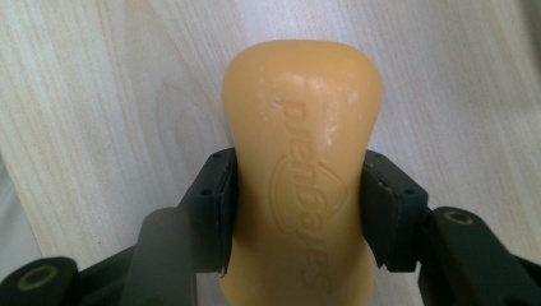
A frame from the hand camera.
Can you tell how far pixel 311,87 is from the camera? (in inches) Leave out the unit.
2.9
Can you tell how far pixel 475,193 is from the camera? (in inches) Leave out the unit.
4.3
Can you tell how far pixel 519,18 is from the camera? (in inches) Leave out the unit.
4.2
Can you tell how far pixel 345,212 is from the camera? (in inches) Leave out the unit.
3.2
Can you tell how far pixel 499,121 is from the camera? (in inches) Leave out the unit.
4.3
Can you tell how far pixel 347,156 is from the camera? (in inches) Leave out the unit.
3.1
